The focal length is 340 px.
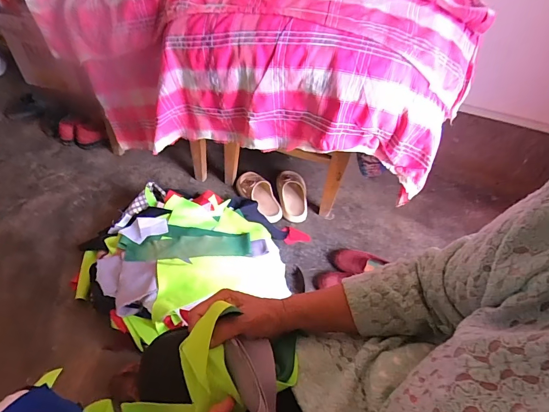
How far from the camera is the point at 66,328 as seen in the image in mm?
850

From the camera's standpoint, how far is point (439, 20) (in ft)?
2.467

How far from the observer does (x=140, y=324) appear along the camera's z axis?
0.795m

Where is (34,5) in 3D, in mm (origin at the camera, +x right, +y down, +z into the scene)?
(-650, -545, 893)

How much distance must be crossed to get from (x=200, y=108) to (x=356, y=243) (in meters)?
0.617

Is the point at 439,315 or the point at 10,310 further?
the point at 10,310

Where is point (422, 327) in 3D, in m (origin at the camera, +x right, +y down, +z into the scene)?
(0.174, 0.143, 0.416)

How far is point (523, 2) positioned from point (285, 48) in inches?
39.37

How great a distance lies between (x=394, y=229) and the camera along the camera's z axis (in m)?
1.144

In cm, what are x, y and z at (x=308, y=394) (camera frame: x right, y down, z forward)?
(3.7, 20.8, 38.9)

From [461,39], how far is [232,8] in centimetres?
51.1

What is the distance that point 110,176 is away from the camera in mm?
1183

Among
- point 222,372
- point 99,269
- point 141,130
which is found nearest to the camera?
point 222,372

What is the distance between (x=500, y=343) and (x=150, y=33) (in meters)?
0.937

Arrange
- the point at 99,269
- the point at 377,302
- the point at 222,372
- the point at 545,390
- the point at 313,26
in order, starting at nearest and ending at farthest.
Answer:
1. the point at 545,390
2. the point at 222,372
3. the point at 377,302
4. the point at 313,26
5. the point at 99,269

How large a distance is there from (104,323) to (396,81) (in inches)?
34.57

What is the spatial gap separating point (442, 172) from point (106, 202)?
120.2 cm

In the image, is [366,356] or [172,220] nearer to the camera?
[366,356]

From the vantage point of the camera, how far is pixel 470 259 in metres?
0.320

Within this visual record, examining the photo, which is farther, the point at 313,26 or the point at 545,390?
the point at 313,26

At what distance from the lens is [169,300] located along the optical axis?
0.809m

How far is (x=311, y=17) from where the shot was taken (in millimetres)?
688

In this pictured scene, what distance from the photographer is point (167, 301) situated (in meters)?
0.807
